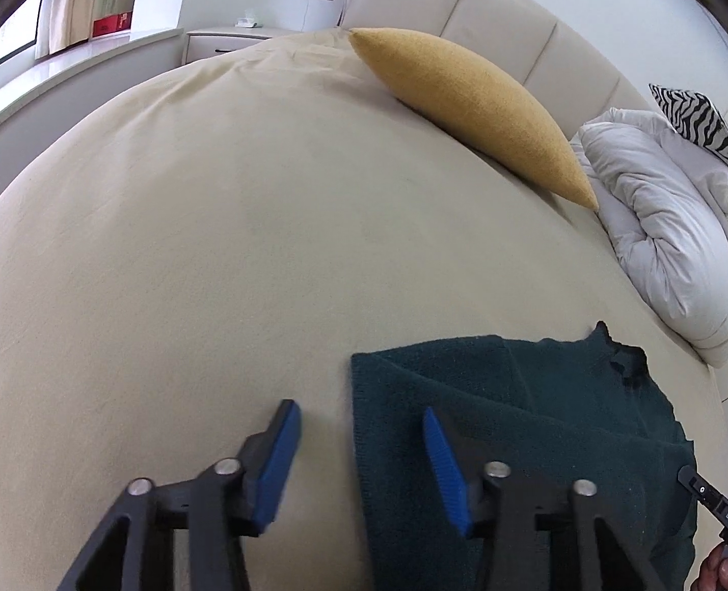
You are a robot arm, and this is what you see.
> how much further back is the yellow pillow at (x=467, y=107) compared to pixel (x=275, y=298)
Give it in m.
Approx. 0.180 meters
> Which object has the greater depth, pixel (x=154, y=208) or pixel (x=288, y=371)?
Pixel (x=154, y=208)
> Tell me how far into the scene the bed at (x=165, y=261) sits, measured from the camera. Give it in m.
Approx. 0.120 meters
> Please tell me whether pixel (x=428, y=174) or pixel (x=397, y=554) is farther from the camera.
Pixel (x=428, y=174)
> Depth of pixel (x=248, y=345) from the viewer, in m?
Approx. 0.114 meters
